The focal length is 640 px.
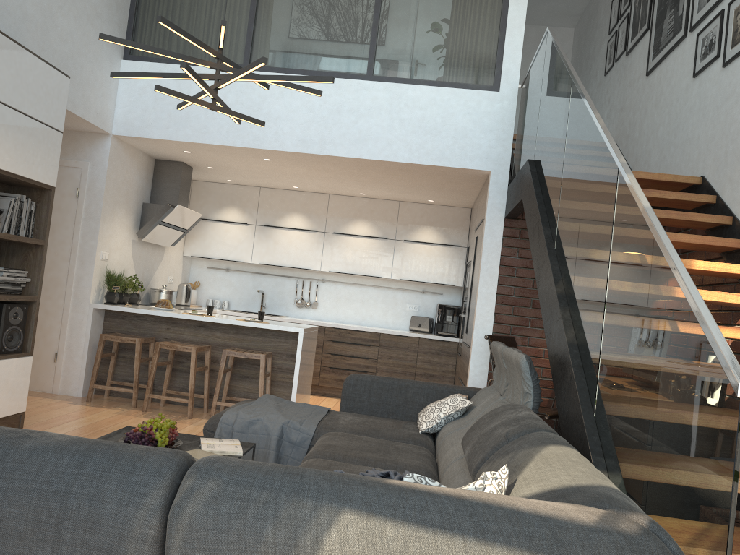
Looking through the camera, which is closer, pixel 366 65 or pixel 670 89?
pixel 670 89

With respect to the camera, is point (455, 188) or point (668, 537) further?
point (455, 188)

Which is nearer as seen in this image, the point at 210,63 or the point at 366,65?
the point at 210,63

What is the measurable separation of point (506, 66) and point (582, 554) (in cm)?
504

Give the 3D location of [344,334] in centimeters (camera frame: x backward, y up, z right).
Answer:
(-743, -67, -30)

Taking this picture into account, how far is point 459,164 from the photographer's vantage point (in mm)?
5601

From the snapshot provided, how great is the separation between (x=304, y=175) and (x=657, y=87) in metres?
3.48

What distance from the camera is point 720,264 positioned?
342 centimetres

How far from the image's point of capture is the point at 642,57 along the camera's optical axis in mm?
6104

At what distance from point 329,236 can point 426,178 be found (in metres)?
1.94

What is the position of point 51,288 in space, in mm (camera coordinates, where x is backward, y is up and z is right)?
(-5839, -102, -2900)

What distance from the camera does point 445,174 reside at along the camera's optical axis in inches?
234

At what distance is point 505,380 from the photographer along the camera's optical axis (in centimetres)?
367

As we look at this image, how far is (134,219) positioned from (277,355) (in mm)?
2117

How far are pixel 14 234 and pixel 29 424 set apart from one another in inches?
53.9

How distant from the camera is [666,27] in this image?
547cm

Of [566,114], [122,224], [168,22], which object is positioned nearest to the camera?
[168,22]

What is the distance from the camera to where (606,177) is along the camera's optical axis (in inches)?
101

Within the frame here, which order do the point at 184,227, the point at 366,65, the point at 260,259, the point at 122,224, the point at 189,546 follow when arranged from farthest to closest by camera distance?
the point at 260,259, the point at 184,227, the point at 122,224, the point at 366,65, the point at 189,546

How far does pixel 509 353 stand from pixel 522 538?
209cm

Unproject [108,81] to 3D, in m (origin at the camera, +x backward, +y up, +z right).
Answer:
(-5.70, 1.74, -2.33)

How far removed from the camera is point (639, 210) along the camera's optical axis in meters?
2.11

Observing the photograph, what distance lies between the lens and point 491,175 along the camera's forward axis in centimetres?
558
